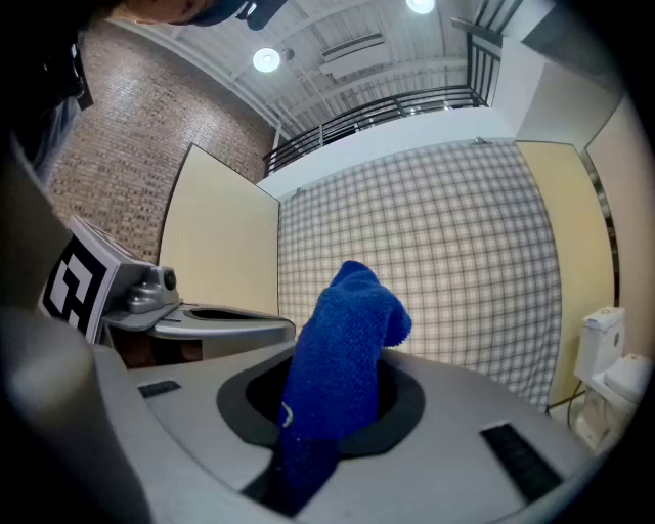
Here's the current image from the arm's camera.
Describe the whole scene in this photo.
A wide fisheye view shows a fuzzy blue cloth at the gripper in front of a checked, tile-like wall, with a white toilet off to the right. Pale panels stand on either side of the wall, and a black-and-white marker is on the left. Above are a dark railing and a white ceiling with round lights.
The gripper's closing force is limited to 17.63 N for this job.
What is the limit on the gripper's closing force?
17.63 N
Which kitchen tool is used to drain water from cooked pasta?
A colander
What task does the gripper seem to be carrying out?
It seems to be handling a cloth, perhaps for wiping or cleaning in a mock bathroom.
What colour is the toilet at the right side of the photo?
The toilet is white.
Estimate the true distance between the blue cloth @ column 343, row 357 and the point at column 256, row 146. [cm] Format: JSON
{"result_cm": 414.4}
